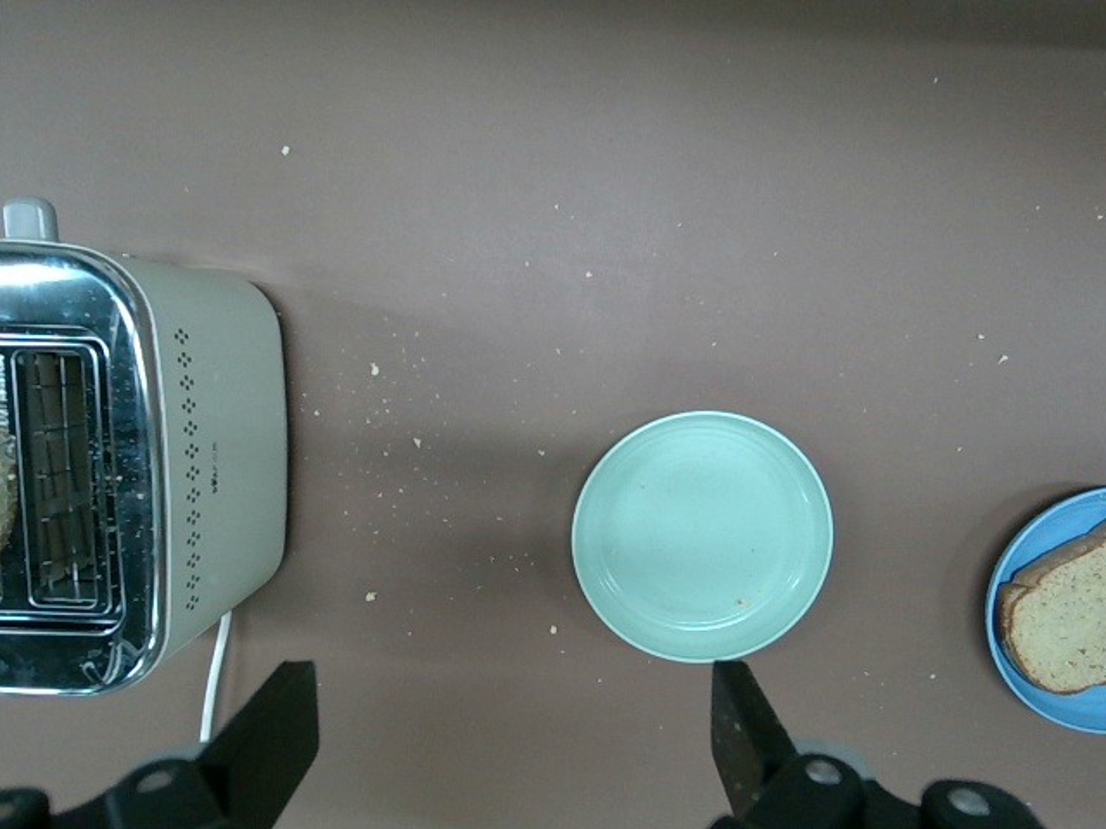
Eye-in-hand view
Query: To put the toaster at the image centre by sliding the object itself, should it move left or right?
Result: Right.
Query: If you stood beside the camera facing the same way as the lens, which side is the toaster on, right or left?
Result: Left.
